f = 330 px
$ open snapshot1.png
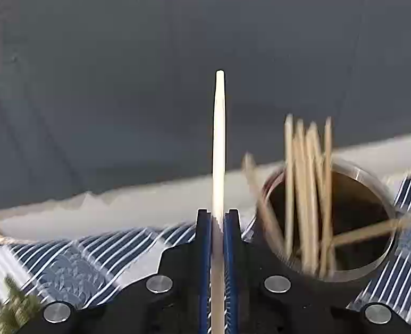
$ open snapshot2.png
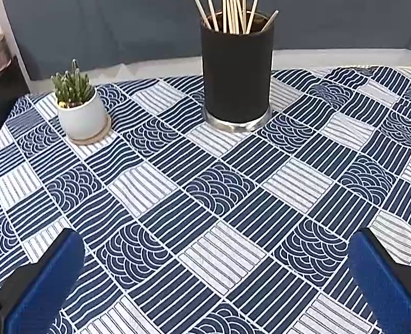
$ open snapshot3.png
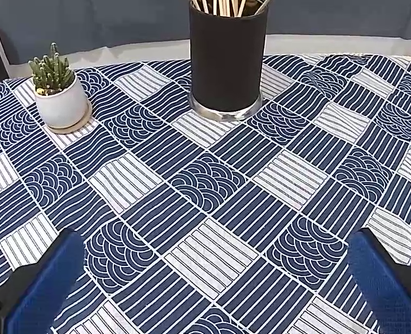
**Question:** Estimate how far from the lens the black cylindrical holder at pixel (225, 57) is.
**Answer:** 41 centimeters.

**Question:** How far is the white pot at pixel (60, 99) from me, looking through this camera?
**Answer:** 42 centimeters.

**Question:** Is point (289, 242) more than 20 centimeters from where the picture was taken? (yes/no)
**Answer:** Yes.

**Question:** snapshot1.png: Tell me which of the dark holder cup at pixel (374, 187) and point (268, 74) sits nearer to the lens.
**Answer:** The dark holder cup at pixel (374, 187).

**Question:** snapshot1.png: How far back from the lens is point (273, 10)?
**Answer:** 28 centimeters.

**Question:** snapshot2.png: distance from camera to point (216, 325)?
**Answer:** 31 centimeters.

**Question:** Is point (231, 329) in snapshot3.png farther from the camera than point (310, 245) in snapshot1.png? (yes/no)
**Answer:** Yes.

